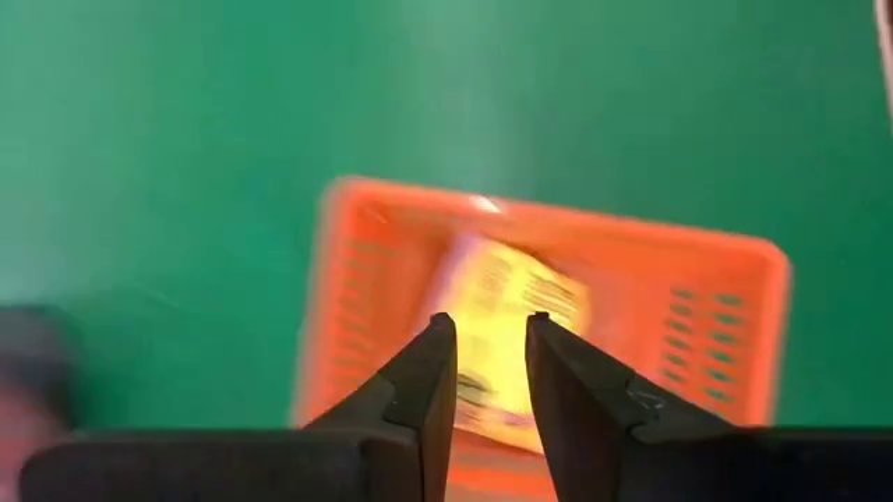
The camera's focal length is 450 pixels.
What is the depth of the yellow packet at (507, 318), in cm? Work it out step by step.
Real span ≈ 7.7 cm
Edges: (469, 430), (529, 257)
Span in pixels = √((529 − 469)² + (430 − 257)²) = 183 px
Depth = focal length × real span / span in pixels = 450 × 7.7 / 183 = 18.9 cm
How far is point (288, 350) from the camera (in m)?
0.209
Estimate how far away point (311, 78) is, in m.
0.211
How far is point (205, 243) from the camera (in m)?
0.210
